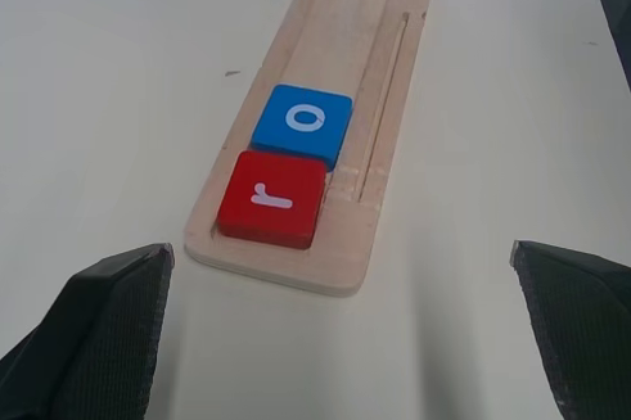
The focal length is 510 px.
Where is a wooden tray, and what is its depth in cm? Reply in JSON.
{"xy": [347, 39], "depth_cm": 21.7}
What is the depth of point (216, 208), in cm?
16.6
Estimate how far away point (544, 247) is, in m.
0.096
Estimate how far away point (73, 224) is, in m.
0.165
